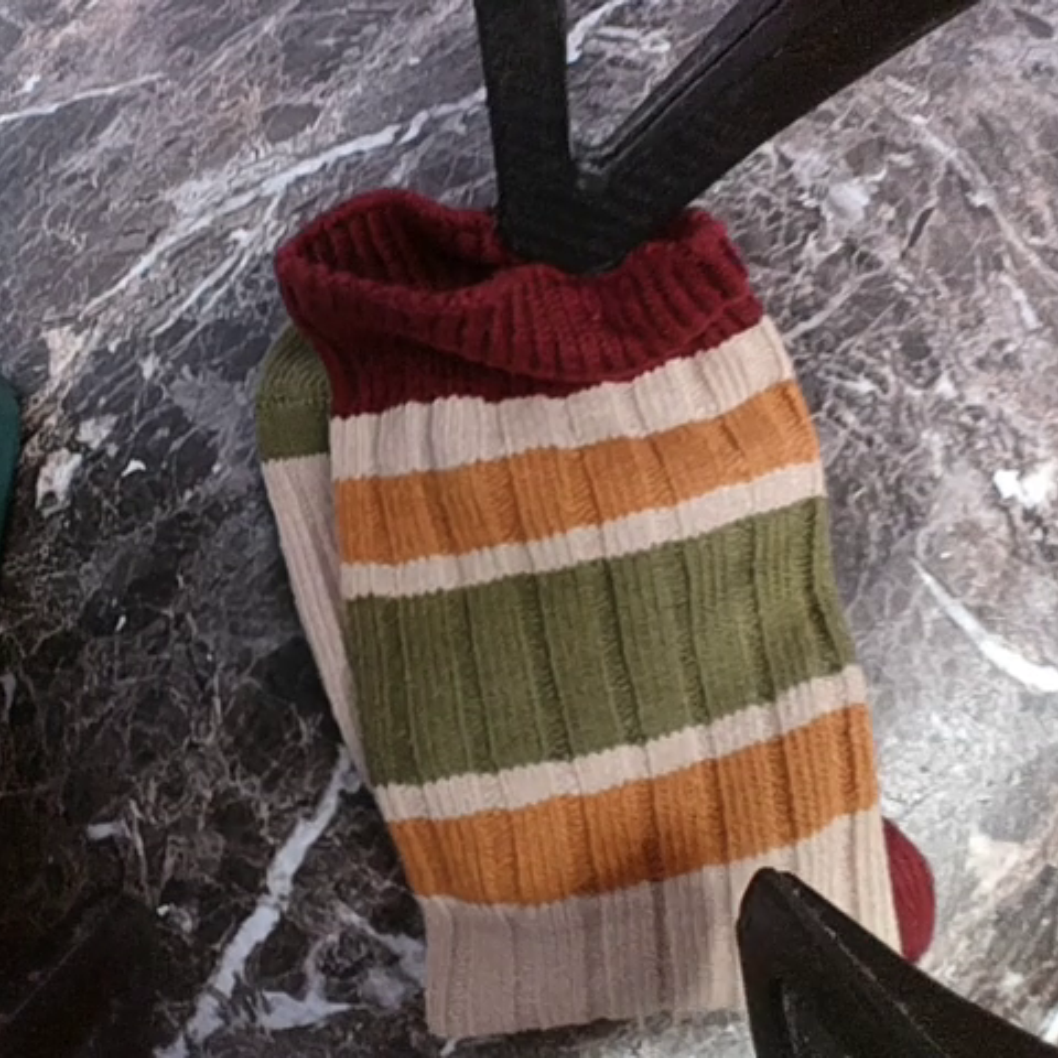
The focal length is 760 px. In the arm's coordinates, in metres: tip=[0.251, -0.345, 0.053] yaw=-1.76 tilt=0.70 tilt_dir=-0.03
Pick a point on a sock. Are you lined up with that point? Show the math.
Sock: at (609, 721)
Going straight down, the gripper lands at: (465, 899)
Error right in the image ≈ 0.023 m
Error up in the image ≈ 0.028 m
Image right, in the arm's axes = (cos(yaw), sin(yaw)) = (cos(-1.76), sin(-1.76)) = (-0.188, -0.982)
Image up, in the arm's axes = (-sin(yaw), cos(yaw)) = (0.982, -0.188)
Move = error right * image right + error up * image up = 0.023 * (-0.188, -0.982) + 0.028 * (0.982, -0.188) = (0.023, -0.028) m
New position = tip + move = (0.251, -0.345) + (0.023, -0.028) = (0.274, -0.373) m
Length of the move = sqrt(0.023^2 + (-0.028)^2) = 0.036 m
Lined up (within 0.02 m)? 0.036 >= 0.02, so no
